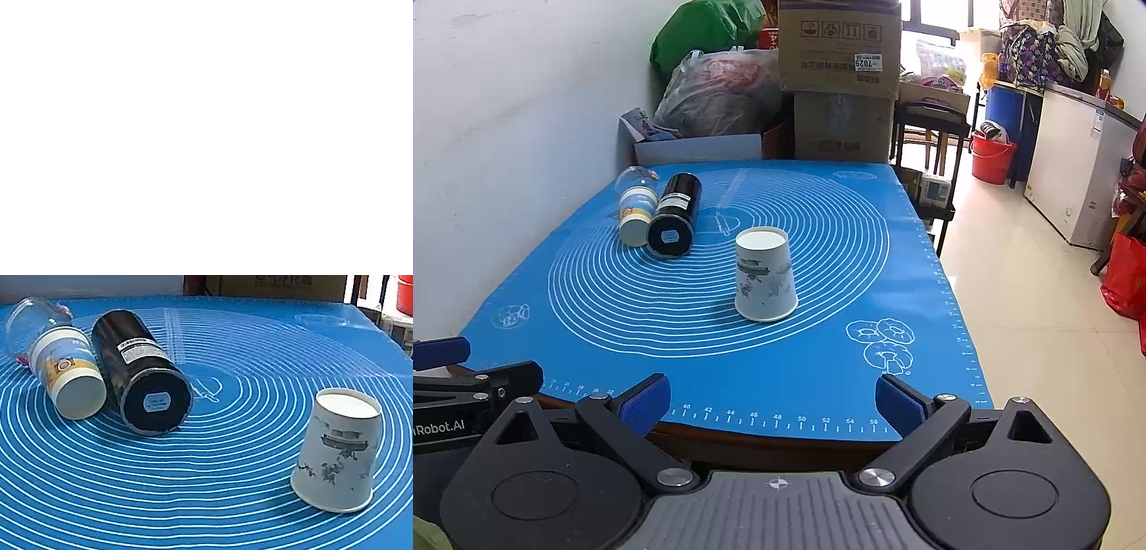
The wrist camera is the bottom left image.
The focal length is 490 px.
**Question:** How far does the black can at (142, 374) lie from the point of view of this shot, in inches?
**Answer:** The black can at (142, 374) has a depth from the camera of 16.6 inches.

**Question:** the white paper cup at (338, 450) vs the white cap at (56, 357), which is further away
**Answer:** Out of the white paper cup at (338, 450) and the white cap at (56, 357), the one further from the camera is the white cap.

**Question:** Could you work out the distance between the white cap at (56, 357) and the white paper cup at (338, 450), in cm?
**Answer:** The real-world distance between the white cap at (56, 357) and the white paper cup at (338, 450) is approximately 28.4 centimeters.

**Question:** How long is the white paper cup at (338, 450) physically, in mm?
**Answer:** At its longest, the white paper cup at (338, 450) measures roughly 98 millimeters.

